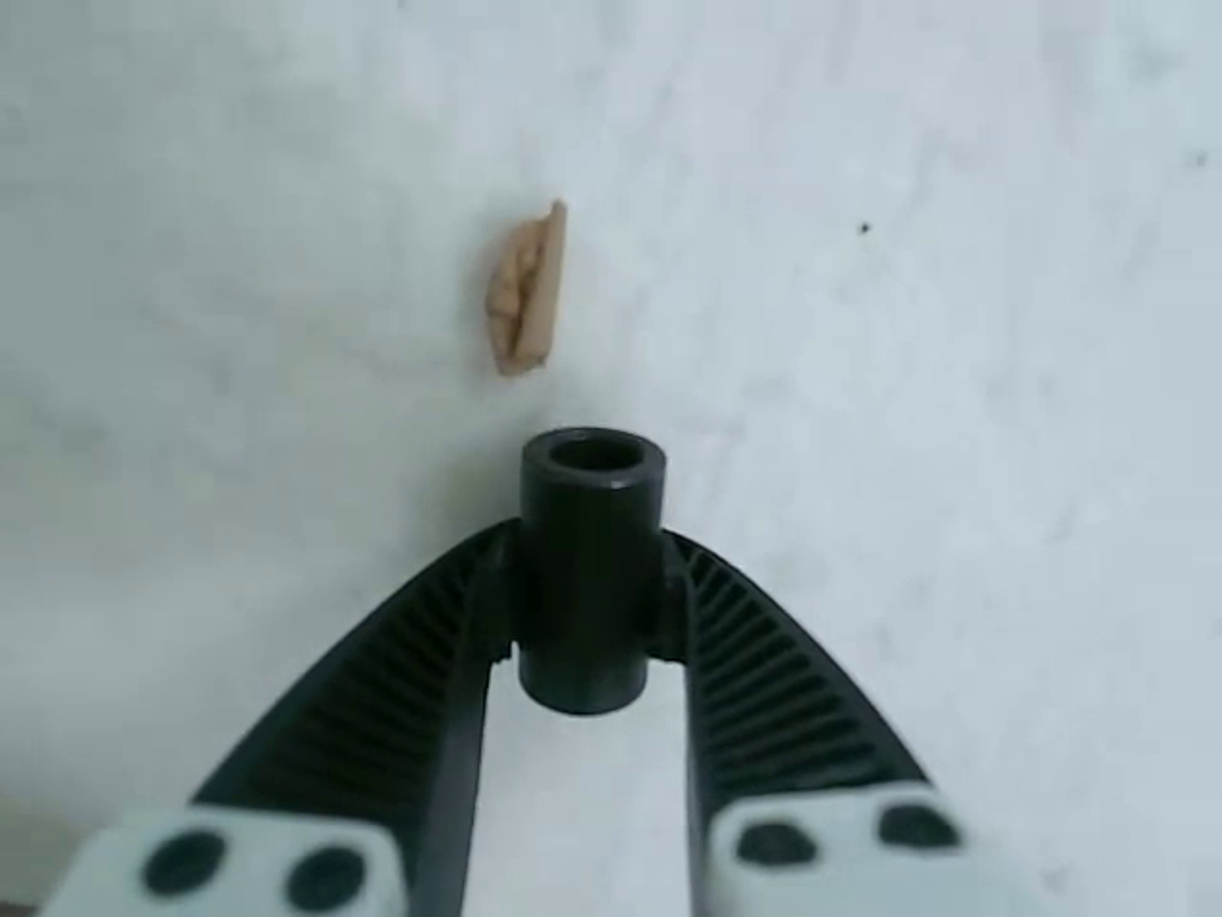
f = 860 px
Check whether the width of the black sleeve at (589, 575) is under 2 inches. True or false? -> True.
